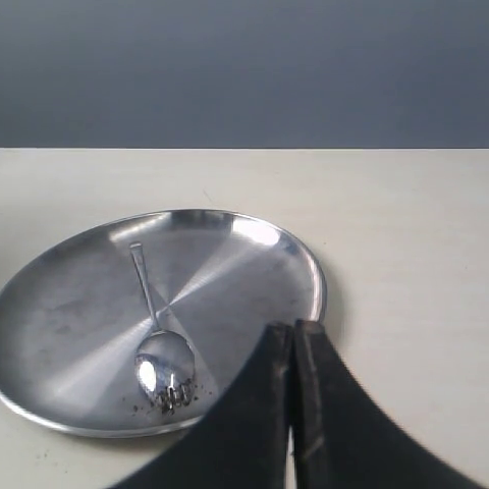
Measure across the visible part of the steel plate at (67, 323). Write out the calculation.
Physical span ≈ 25.1 cm
Edge pixels: (23, 415), (261, 220)
Span in pixels = sqrt((261 - 23)^2 + (415 - 220)^2) = 308 px
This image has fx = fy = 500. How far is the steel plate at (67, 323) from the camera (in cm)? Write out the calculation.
Depth = focal length * physical span / span in pixels = 500 * 25.1 / 308 = 40.7 cm
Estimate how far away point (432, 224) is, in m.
0.52
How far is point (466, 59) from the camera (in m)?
0.88
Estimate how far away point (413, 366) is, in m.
0.36
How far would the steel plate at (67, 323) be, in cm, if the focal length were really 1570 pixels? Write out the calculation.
Depth = focal length * physical span / span in pixels = 1570 * 25.1 / 308 = 127.9 cm
